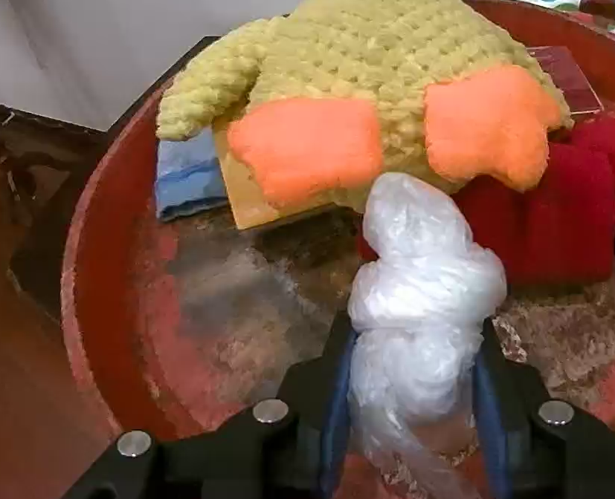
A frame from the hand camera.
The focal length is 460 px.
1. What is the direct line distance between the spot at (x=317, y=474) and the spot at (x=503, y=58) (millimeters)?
Around 126mm.
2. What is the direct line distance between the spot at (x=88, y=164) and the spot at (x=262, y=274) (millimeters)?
Around 475mm.
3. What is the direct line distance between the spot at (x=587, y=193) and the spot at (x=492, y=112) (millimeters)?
Around 58mm.
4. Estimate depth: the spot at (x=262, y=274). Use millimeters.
Its depth is about 214mm.
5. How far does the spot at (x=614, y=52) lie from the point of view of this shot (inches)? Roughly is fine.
About 8in.
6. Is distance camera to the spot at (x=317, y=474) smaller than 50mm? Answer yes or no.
No
